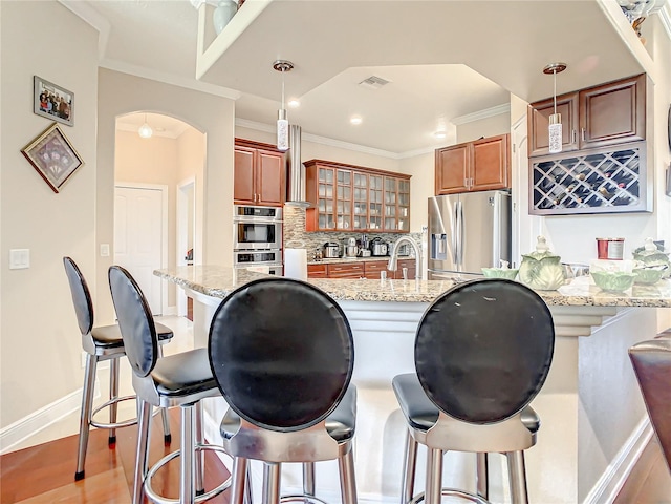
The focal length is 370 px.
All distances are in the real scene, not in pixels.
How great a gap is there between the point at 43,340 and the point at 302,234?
365 centimetres

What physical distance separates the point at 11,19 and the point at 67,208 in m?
1.13

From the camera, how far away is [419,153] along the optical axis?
6.64 m

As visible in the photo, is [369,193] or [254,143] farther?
[369,193]

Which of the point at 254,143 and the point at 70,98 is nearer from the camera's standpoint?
the point at 70,98

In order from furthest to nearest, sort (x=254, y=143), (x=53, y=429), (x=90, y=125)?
(x=254, y=143)
(x=90, y=125)
(x=53, y=429)

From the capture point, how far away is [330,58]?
5.93 feet

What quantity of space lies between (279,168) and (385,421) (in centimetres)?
411

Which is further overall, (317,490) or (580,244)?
(580,244)

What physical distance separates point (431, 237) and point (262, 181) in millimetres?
2290

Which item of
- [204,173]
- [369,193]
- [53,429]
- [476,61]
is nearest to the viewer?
[476,61]

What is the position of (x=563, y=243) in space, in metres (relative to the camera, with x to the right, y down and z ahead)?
(1.85, -0.07, 2.98)

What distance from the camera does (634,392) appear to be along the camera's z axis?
6.70 feet

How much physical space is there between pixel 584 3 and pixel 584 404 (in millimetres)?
1552

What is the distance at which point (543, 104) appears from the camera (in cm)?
265

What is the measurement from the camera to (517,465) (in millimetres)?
1062

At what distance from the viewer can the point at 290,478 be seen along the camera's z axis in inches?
60.8

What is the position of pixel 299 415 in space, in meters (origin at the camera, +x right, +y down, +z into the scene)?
(-0.09, 0.40, 0.90)

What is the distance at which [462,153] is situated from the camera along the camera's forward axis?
4.31m

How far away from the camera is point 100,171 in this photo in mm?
3432

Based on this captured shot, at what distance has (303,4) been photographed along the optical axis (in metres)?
1.40

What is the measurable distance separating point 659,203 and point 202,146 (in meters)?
4.16

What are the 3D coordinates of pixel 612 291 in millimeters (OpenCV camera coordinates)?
(973, 138, 1291)
